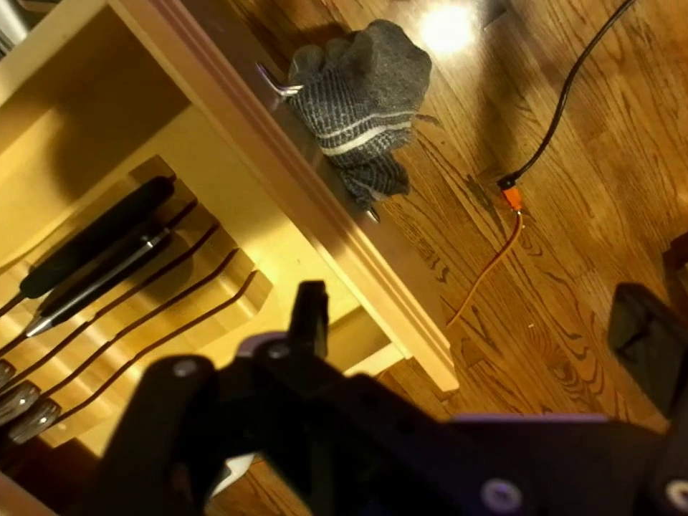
pixel 82,348 depth: 42.5cm.
pixel 429,22 depth: 103.9cm.
pixel 499,284 depth: 125.7cm.
pixel 153,408 depth: 9.7cm.
pixel 467,101 depth: 109.5cm.
